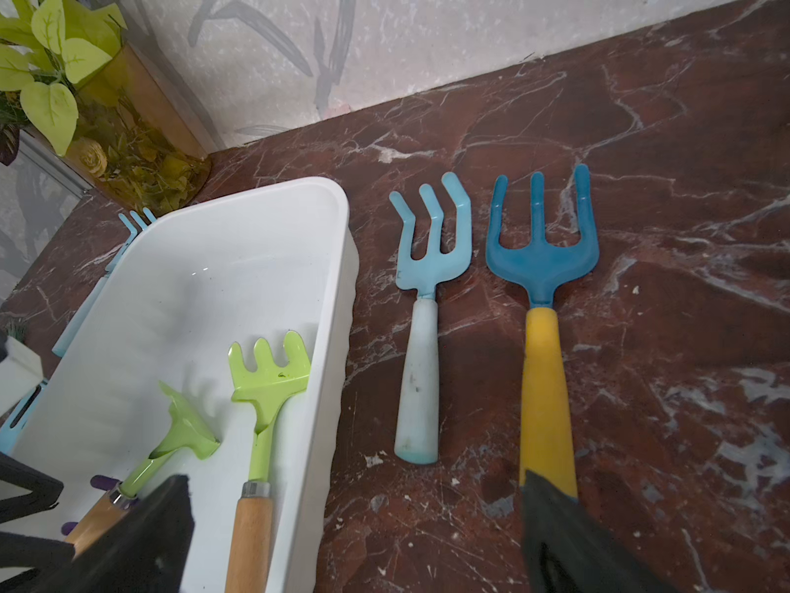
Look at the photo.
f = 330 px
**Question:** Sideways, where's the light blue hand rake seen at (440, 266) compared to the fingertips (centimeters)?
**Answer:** right by 7

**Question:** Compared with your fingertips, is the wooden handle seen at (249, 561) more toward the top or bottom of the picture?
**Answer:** bottom

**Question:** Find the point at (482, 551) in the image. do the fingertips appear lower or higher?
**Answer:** higher

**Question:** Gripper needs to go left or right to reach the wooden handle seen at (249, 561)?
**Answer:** left

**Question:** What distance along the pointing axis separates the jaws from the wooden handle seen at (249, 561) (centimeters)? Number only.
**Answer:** 5

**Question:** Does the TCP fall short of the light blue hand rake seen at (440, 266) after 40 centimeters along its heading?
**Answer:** no

